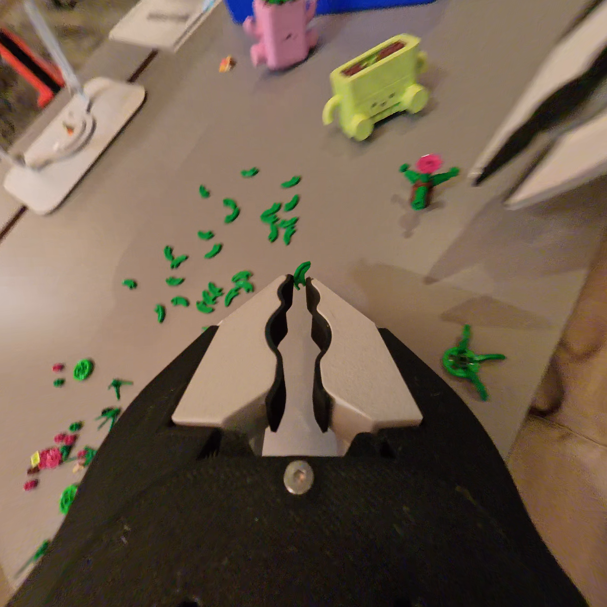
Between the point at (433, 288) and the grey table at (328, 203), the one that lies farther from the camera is the grey table at (328, 203).
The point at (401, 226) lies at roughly 199mm from the camera.
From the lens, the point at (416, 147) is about 218mm away.
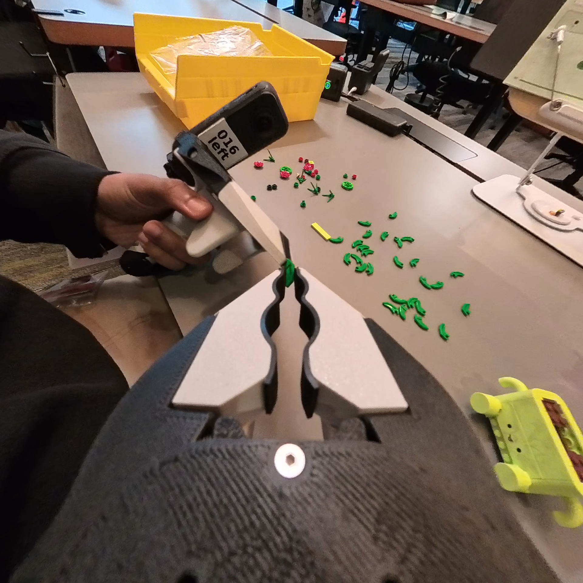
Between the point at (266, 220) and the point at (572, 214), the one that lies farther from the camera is the point at (572, 214).
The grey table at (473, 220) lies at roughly 390mm from the camera.
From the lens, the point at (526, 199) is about 440mm away.
